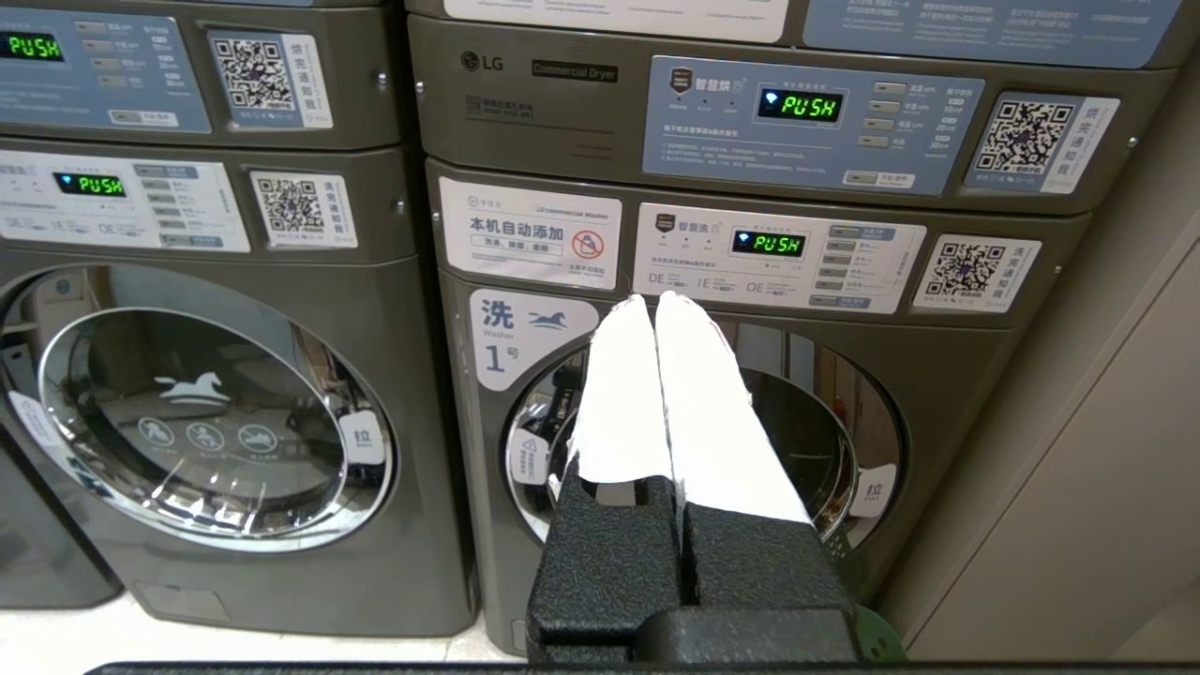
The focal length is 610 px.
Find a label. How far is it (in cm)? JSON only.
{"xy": [531, 235], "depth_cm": 64.2}
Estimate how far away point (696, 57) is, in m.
0.517
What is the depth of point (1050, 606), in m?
0.923
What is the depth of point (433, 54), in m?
0.554
